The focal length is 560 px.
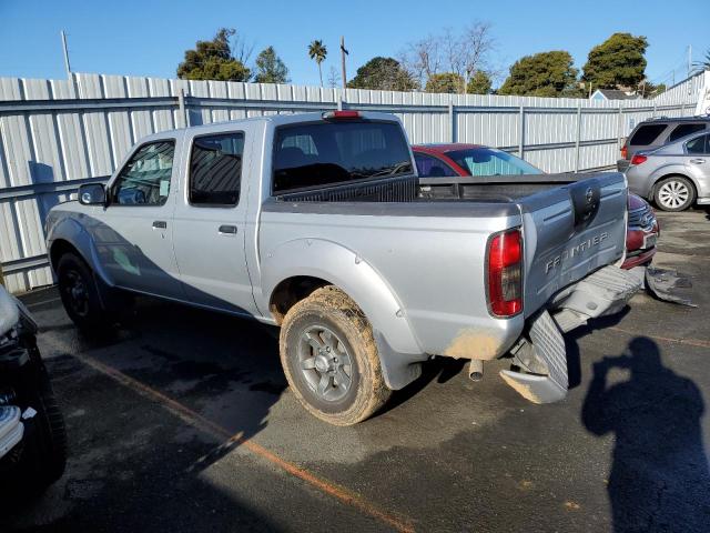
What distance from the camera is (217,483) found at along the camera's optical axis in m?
3.05

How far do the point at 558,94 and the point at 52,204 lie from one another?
5743cm

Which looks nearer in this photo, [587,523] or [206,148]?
[587,523]

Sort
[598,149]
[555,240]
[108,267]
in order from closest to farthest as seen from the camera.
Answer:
[555,240]
[108,267]
[598,149]

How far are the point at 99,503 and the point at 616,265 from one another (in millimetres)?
3716

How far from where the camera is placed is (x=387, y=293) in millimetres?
3115

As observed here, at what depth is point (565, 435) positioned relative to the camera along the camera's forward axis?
3.38 metres

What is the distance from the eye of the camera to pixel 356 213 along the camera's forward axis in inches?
127

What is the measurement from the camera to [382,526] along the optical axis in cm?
265

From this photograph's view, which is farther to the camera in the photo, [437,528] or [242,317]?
[242,317]

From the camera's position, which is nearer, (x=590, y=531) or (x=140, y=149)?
(x=590, y=531)

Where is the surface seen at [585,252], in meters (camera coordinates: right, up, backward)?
(1.49, 0.09, -3.62)

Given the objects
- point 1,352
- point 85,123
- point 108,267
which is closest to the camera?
point 1,352

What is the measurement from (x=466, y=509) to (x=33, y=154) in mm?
7287

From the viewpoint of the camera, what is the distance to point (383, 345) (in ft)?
10.5

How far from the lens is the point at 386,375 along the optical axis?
3244mm

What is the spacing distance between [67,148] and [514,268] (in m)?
7.11

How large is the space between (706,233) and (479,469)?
27.3ft

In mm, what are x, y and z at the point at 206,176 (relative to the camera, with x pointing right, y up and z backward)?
(-1128, 689, -4250)

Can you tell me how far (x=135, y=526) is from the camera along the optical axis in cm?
274

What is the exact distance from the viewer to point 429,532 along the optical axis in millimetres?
2598

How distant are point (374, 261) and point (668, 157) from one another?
1051 cm

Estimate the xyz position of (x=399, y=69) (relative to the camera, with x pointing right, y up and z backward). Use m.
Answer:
(3.20, 14.00, -39.69)
